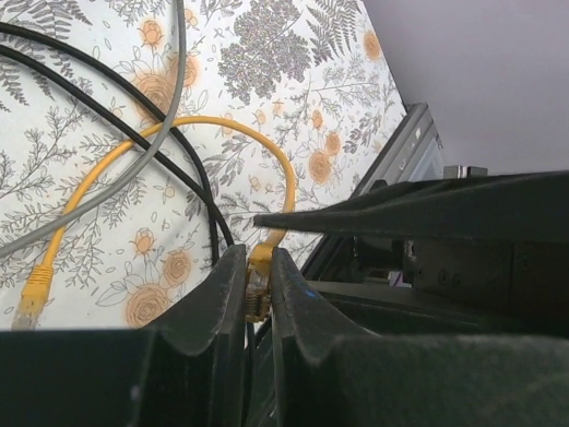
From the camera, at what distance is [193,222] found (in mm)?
375

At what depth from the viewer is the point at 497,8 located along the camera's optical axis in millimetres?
558

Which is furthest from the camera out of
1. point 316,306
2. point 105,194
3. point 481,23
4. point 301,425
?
point 481,23

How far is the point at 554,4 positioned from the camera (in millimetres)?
526

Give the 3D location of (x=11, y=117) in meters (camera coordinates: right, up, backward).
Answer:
(-0.180, 0.063, -0.270)

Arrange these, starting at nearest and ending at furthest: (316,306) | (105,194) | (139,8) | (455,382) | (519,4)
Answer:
(455,382) → (316,306) → (105,194) → (139,8) → (519,4)

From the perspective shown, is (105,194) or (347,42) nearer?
(105,194)

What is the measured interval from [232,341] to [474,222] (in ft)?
0.28

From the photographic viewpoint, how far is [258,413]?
1.399ft

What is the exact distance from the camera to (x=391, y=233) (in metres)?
0.14

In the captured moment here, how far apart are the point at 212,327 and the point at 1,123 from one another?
0.26m

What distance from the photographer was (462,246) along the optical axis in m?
0.17

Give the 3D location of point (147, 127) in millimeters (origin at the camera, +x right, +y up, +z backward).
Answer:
(-112, 71, -343)

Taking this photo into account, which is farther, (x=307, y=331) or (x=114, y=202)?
(x=114, y=202)

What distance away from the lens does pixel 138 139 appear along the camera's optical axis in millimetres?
324

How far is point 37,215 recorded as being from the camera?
28.1cm

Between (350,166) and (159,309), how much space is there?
12.17 inches

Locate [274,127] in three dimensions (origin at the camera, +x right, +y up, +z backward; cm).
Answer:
(-1.1, 9.1, -45.3)

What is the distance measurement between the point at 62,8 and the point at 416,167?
1.778 ft

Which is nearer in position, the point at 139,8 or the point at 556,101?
the point at 139,8

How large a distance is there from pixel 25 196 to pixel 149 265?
107 millimetres

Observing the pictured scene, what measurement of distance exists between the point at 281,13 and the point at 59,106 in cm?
27.2

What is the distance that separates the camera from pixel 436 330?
13.9cm
